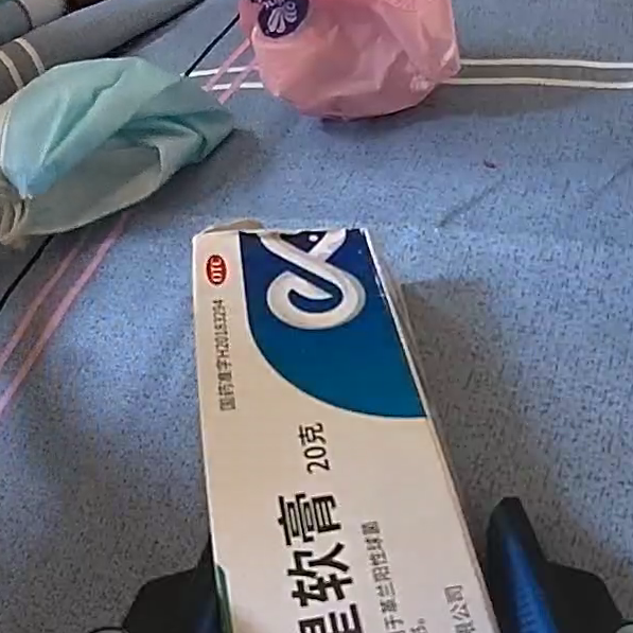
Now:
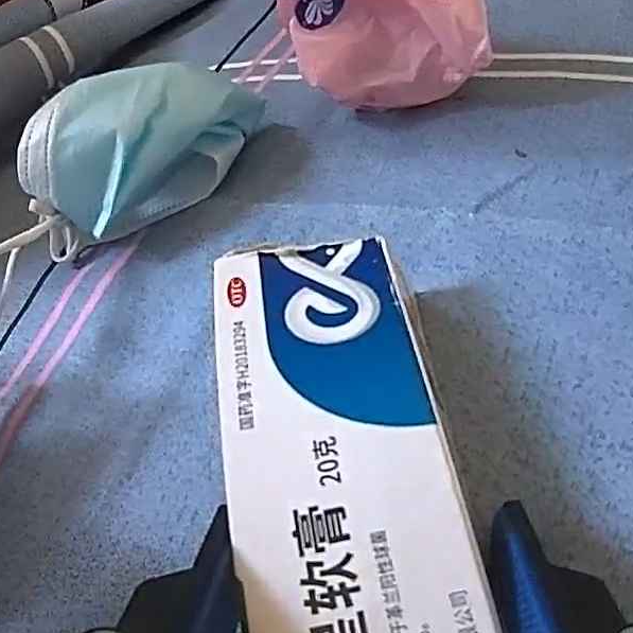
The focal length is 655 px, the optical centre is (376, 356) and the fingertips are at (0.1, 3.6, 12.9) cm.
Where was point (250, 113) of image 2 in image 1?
[216, 122]
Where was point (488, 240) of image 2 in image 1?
[453, 257]
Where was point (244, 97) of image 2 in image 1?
[210, 104]
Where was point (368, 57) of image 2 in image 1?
[332, 66]
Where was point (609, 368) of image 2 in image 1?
[577, 393]
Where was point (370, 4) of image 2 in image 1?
[334, 11]
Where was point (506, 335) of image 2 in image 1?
[469, 358]
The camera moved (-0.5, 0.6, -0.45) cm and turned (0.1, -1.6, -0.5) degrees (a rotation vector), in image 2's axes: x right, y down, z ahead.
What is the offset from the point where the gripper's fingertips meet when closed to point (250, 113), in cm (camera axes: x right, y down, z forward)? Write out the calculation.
In image 1: (216, 122)
Lens distortion: too large to triangulate
Depth by eye ≈ 22.3 cm
Right of the camera ≈ -4.6 cm
Down from the camera ≈ -8.8 cm
From the fingertips = (right, down, depth) - fingertips = (-4.6, -8.8, 22.3) - (0.1, 3.6, 12.9) = (-4.7, -12.4, 9.4) cm
Would closing now pinch that exact spot? no
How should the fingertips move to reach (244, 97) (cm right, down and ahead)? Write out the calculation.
In image 1: (210, 104)
Lens distortion: too large to triangulate
Depth by eye ≈ 21.4 cm
Right of the camera ≈ -4.6 cm
Down from the camera ≈ -9.1 cm
From the fingertips = (right, down, depth) - fingertips = (-4.6, -9.1, 21.4) - (0.1, 3.6, 12.9) = (-4.7, -12.7, 8.5) cm
Would closing now pinch that exact spot? no
